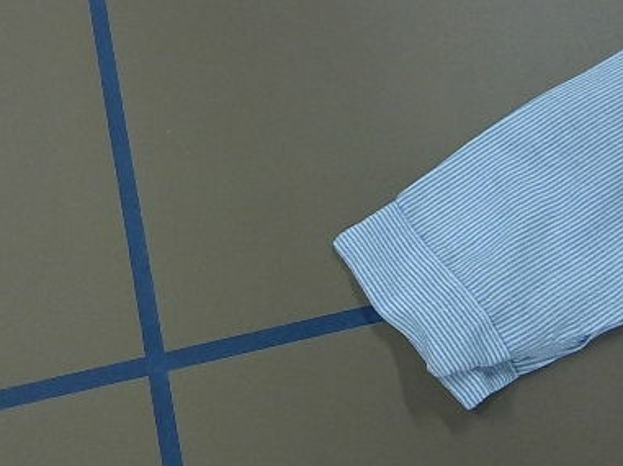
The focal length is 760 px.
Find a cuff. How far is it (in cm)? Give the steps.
Position in the image: (414, 291)
Endpoints: (359, 223), (496, 390)
Size in the image = √((496 - 359)² + (390 - 223)²) = 216 px
Physical size ≈ 11.3 cm
Distance = focal length · physical size / size in the image = 760 · 11.3 / 216 = 39.8 cm
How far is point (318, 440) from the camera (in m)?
0.385
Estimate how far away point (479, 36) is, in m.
0.466
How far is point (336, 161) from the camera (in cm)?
43.6
